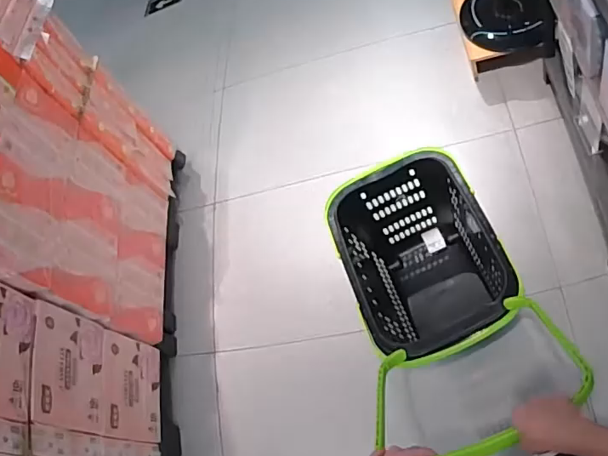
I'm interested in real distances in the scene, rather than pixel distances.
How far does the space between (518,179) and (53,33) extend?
1758 millimetres

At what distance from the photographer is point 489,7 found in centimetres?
192.9

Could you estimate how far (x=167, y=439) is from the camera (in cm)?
199.1

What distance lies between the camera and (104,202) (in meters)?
1.770

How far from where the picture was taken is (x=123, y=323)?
5.892 feet

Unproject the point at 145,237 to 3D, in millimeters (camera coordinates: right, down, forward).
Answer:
(-631, 52, 2004)

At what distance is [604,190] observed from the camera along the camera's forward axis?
143.3cm

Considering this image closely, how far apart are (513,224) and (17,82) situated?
1718mm

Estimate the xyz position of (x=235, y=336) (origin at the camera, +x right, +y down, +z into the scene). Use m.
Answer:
(-0.289, 0.438, 2.084)

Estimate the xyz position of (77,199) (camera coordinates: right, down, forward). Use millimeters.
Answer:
(-769, -68, 1630)

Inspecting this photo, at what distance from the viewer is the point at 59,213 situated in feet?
5.014

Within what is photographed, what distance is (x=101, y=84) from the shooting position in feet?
6.102

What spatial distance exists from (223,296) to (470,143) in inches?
45.60

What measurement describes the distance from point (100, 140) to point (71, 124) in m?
0.170

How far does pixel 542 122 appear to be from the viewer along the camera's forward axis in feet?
5.828

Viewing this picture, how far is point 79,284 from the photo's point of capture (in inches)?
62.20
